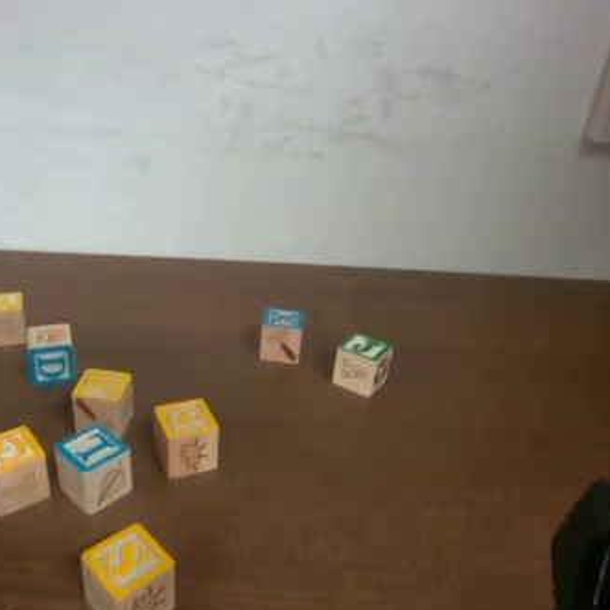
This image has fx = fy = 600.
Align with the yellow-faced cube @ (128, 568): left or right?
Left.
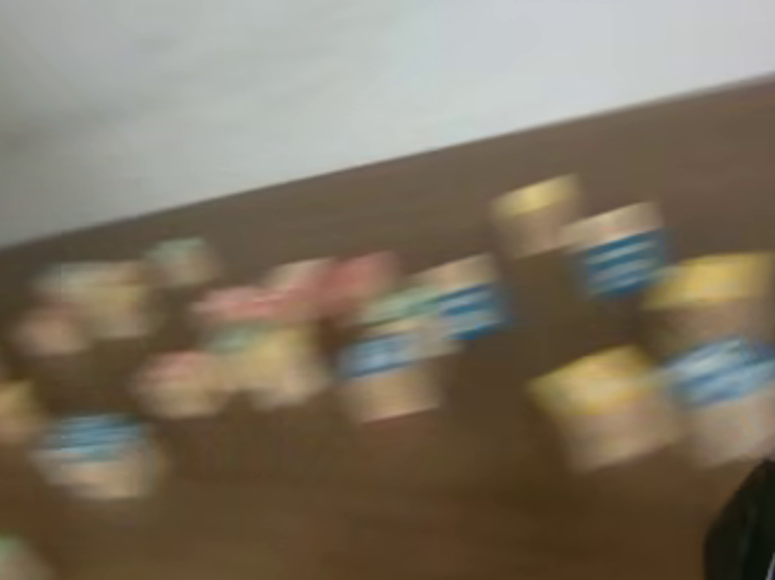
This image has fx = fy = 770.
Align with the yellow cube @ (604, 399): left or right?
Right.
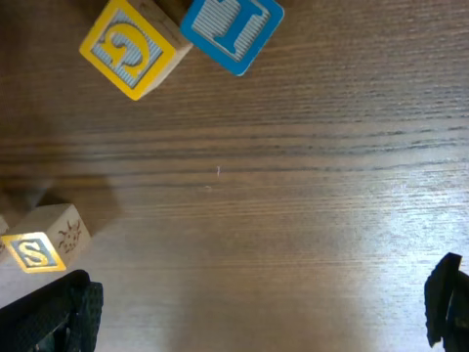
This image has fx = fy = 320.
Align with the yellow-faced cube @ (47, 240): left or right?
Left.
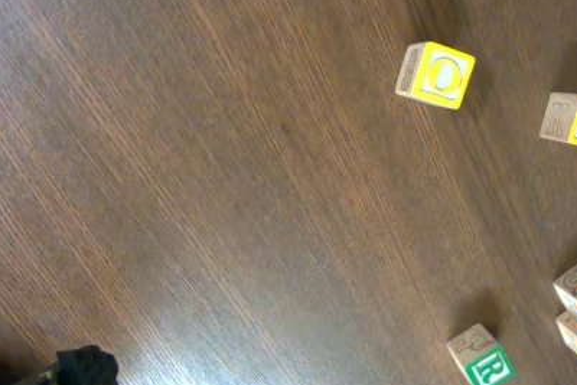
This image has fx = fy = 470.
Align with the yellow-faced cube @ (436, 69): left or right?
Right.
